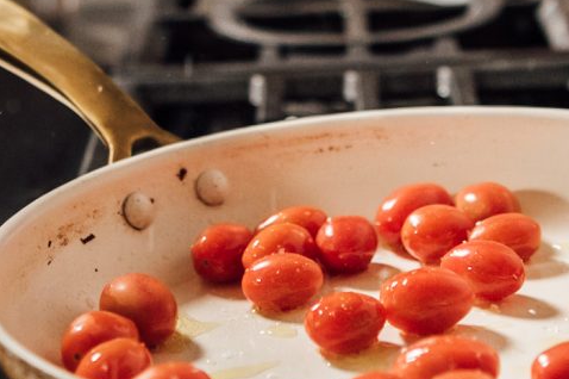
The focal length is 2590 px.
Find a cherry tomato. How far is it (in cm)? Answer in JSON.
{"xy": [444, 358], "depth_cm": 91.9}
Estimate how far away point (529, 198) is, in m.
1.079
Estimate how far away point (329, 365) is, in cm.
96.0
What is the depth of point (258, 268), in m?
0.992
